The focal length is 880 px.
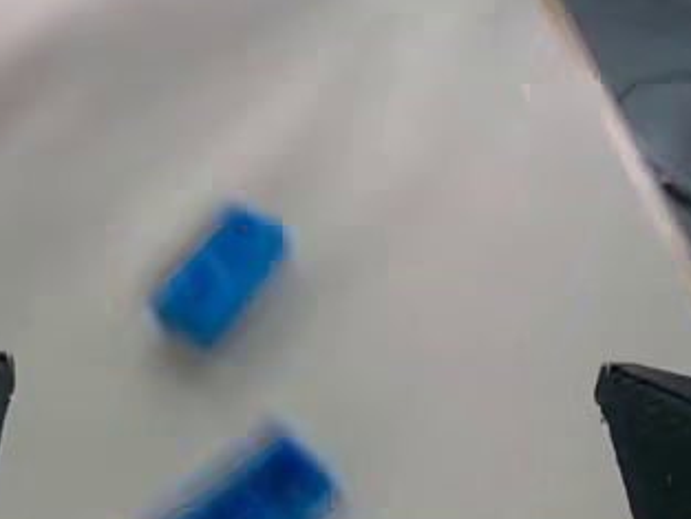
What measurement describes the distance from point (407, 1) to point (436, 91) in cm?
4.5

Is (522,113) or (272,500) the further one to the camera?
(522,113)

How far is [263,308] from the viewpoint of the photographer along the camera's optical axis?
0.197 metres

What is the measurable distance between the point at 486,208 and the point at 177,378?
0.086 m

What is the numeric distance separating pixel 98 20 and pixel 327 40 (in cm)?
7.5

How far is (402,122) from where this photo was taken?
0.240 meters

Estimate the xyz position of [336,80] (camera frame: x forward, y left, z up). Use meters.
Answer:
(0.253, 0.003, 0.050)

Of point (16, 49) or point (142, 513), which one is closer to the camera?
point (142, 513)

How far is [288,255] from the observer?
208 millimetres

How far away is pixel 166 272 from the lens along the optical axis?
0.672 ft

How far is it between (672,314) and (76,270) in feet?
0.445

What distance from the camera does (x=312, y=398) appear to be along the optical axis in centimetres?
18.1

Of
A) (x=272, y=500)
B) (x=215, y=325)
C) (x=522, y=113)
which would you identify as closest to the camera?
(x=272, y=500)

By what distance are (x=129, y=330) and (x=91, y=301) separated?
0.043 ft

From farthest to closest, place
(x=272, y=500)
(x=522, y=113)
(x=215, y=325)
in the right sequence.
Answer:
(x=522, y=113)
(x=215, y=325)
(x=272, y=500)

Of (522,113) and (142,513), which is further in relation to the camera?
(522,113)

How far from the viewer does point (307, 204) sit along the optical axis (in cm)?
22.0

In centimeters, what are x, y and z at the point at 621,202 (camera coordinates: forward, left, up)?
(22.0, -6.6, 1.3)

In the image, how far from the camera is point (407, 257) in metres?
0.207

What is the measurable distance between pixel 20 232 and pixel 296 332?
0.255ft

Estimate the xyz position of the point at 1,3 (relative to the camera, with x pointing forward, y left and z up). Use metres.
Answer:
(0.286, 0.114, 0.085)

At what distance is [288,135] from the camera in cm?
23.7

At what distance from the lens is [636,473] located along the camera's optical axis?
9.7 cm
